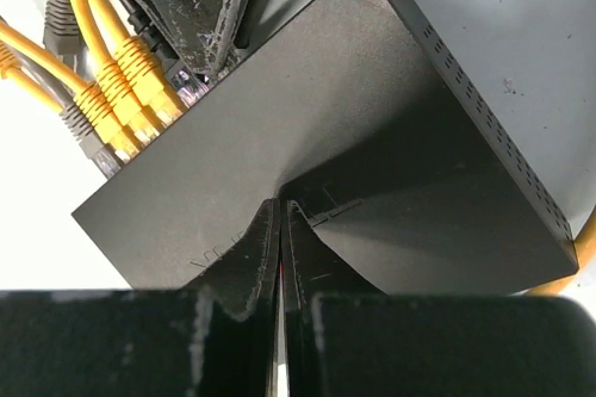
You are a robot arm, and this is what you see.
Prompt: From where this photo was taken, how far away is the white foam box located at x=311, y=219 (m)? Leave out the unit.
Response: White foam box not found

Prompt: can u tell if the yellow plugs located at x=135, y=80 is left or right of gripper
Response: left

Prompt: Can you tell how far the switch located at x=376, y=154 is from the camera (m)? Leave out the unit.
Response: 0.133

